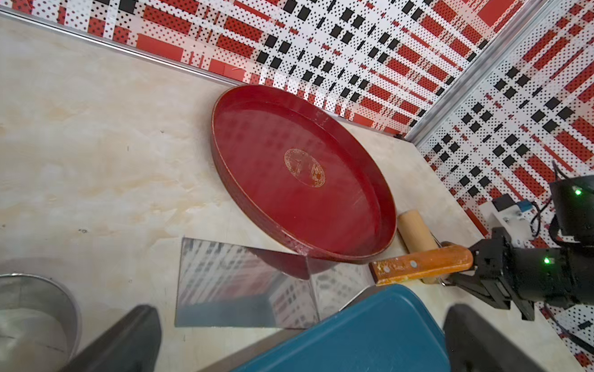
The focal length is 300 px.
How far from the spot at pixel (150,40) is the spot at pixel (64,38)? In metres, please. 0.127
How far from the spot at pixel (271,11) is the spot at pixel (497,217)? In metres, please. 0.460
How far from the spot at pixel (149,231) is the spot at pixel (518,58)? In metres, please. 0.828
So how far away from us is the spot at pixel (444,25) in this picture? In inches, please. 24.4
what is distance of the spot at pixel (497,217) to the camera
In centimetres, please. 43.6
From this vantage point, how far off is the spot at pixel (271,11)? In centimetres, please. 48.9
